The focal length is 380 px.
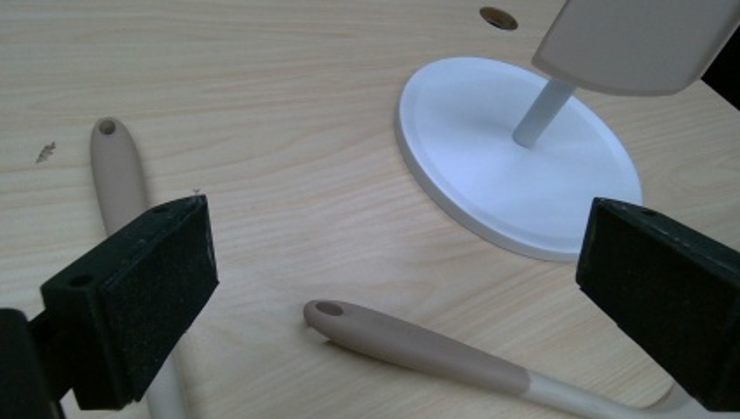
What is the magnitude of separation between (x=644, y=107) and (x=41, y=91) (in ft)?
1.771

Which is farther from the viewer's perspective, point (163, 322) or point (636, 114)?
point (636, 114)

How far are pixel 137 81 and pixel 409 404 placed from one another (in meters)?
0.270

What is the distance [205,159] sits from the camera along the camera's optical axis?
0.238 m

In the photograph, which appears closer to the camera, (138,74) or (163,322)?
(163,322)

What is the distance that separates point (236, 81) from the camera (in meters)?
0.285

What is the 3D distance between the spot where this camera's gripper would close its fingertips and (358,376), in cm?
11.1

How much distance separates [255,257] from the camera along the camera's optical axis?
0.210 metres

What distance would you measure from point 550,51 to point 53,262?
10.77 inches

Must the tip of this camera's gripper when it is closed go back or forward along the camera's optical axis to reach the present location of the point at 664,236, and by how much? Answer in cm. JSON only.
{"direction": "back", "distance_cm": 4.0}

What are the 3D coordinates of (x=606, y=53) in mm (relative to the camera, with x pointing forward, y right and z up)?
(201, 127, 84)

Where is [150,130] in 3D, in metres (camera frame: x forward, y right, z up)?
(0.242, -0.140, 0.051)

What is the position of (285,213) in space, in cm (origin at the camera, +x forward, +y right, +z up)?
(23.0, -5.1, -0.2)

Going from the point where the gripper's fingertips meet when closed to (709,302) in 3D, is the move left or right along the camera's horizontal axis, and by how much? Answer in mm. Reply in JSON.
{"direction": "right", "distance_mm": 47}

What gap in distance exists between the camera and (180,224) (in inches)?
3.09

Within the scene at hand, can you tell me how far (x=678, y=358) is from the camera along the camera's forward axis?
6.9 cm

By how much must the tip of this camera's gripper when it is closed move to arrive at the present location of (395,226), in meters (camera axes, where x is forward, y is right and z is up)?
(0.132, 0.007, -0.008)

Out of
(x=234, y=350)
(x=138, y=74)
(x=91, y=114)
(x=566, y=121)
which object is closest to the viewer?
(x=234, y=350)

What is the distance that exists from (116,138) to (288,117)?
4.29 inches

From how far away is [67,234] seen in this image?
19.3 centimetres

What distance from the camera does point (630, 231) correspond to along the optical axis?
0.255 feet

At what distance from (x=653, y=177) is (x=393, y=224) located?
26.3 cm

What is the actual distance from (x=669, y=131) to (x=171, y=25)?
0.488 meters

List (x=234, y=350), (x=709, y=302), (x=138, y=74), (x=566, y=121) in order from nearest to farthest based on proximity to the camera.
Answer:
1. (x=709, y=302)
2. (x=234, y=350)
3. (x=138, y=74)
4. (x=566, y=121)

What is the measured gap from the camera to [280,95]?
28.7 cm

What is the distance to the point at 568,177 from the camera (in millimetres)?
296

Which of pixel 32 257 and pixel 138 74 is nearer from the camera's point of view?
pixel 32 257
